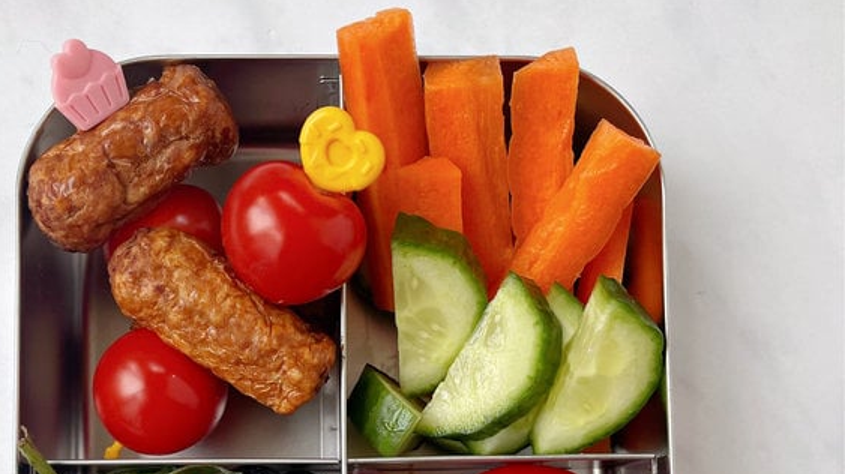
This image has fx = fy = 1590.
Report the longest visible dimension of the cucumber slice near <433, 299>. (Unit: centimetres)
3.3 centimetres
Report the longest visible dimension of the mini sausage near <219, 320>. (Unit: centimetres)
4.8 centimetres
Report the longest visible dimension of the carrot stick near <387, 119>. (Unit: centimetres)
5.9 centimetres
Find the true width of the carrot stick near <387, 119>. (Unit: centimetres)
1.3 centimetres
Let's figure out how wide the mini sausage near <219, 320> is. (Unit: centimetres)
1.7 centimetres
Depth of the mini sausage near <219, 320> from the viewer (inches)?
12.1 inches
